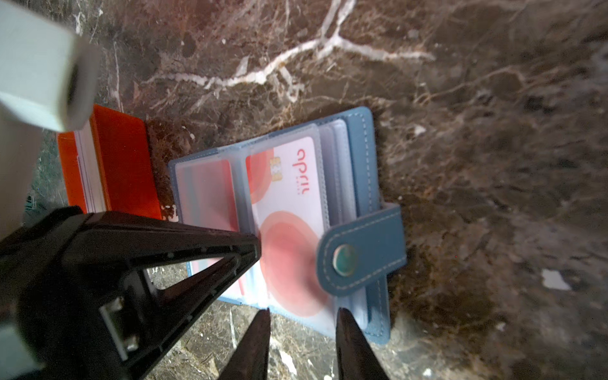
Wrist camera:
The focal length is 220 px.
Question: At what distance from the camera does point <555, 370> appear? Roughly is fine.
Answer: 76 millimeters

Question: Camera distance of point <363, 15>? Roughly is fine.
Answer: 101 millimeters

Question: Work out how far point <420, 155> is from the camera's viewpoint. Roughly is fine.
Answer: 93 millimeters

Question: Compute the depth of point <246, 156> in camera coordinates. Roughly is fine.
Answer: 130 millimeters

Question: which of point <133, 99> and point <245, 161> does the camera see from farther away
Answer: point <133, 99>

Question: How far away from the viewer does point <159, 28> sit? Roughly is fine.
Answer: 179 millimeters

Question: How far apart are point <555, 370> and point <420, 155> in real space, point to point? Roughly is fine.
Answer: 86 millimeters

